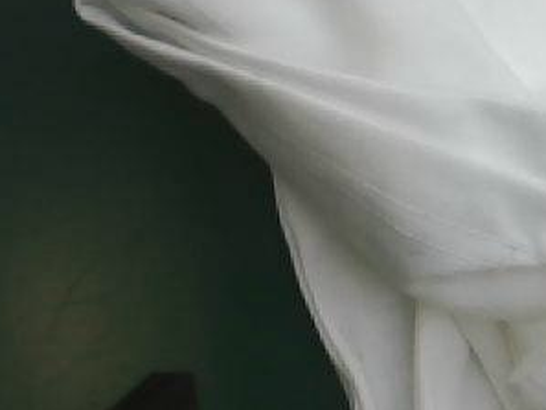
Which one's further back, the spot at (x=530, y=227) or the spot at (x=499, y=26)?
The spot at (x=499, y=26).
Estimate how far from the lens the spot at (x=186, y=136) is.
228 millimetres.
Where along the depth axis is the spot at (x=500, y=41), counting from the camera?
213 millimetres.
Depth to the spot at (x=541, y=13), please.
212 millimetres.
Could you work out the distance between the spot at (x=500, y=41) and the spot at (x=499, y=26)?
4 millimetres.
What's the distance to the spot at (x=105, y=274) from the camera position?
235 millimetres.
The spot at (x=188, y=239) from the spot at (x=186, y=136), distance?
26 millimetres.
